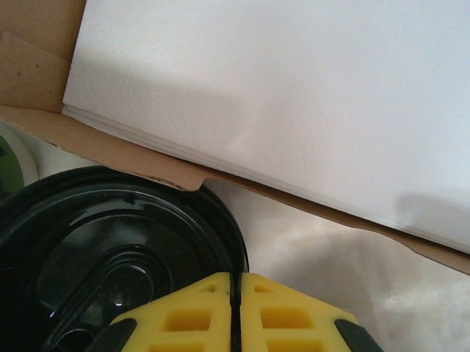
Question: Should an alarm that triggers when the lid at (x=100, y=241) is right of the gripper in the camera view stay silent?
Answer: Yes

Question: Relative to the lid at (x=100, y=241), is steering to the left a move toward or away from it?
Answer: Toward

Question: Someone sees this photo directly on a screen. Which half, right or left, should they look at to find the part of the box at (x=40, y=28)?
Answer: Left

